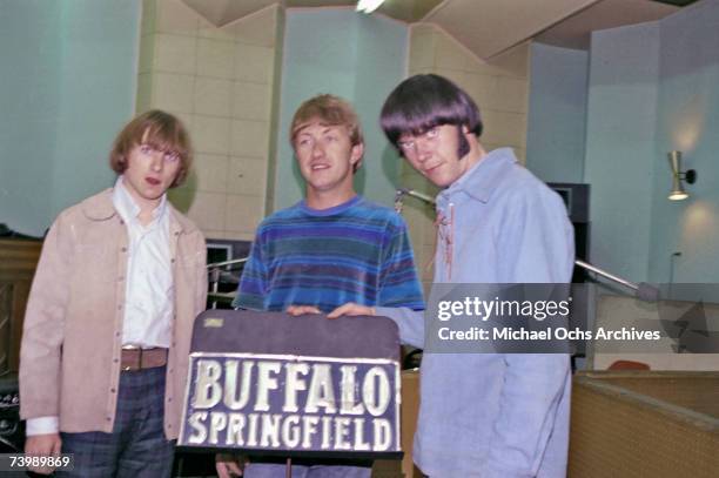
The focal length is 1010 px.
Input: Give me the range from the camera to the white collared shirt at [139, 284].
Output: 2.65 metres
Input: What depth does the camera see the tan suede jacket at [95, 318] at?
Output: 2.59 metres
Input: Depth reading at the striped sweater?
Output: 2.60 metres
